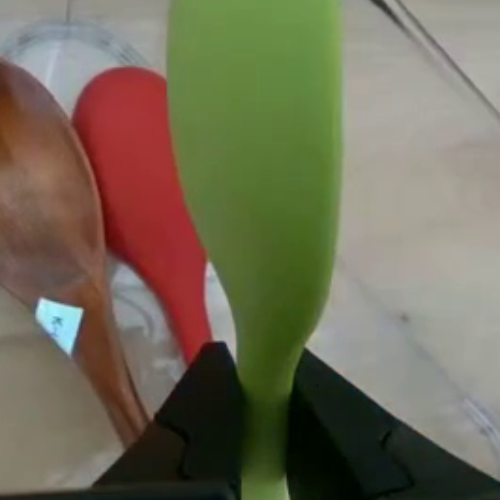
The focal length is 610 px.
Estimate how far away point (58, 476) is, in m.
0.167
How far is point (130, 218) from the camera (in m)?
0.169
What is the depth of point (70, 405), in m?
0.170
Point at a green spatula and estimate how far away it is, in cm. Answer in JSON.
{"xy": [253, 23], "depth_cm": 7.1}
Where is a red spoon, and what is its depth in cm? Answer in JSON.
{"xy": [118, 117], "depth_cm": 17.3}
